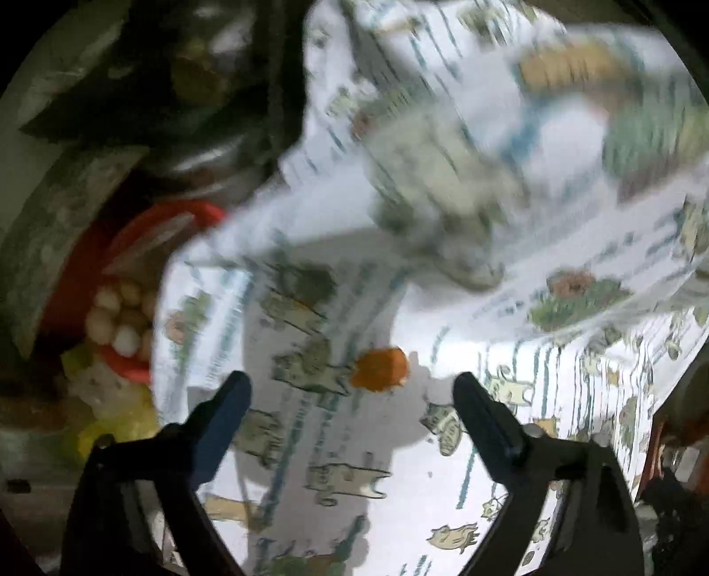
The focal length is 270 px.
[request] I'm trying to figure out if the point at x=160, y=164 or the point at x=196, y=118 is closer to the camera. Which?
[reply] the point at x=196, y=118
[request] Report the depth value at the point at x=216, y=319.
[reply] ~15.1 centimetres
[request] What's nearer the camera in this picture, the point at x=279, y=422 or the point at x=211, y=246?
[reply] the point at x=211, y=246
[request] Which is closest to the camera between the point at x=165, y=213 and the point at x=488, y=435?
[reply] the point at x=488, y=435
[request] What's the length of the vector from the point at x=488, y=435 to the point at x=165, y=213?
[reply] ~41.5 centimetres
